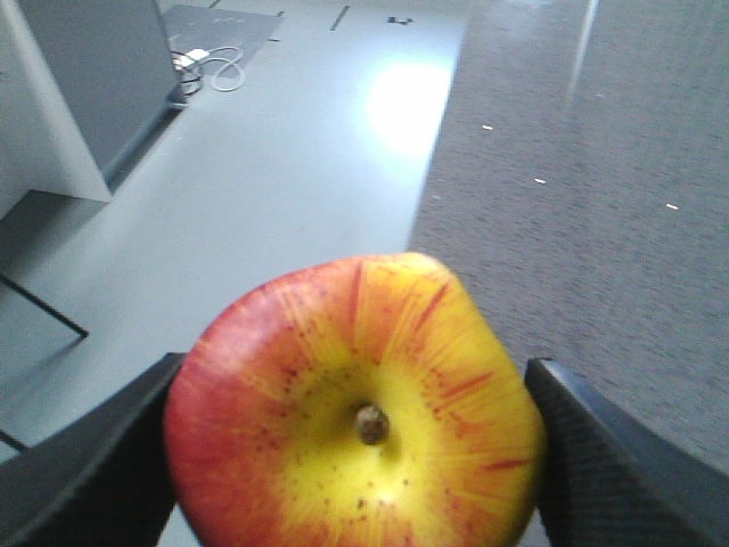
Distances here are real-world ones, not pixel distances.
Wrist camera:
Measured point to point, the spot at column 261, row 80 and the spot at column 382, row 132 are 66.0 cm apart.
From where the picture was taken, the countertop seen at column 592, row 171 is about 69.3 cm away.
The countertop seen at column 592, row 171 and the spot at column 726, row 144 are 18.7 cm apart.
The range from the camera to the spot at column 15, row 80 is 162.2 cm.
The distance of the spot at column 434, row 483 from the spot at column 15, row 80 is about 191.3 cm.
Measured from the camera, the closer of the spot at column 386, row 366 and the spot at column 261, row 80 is the spot at column 386, row 366.
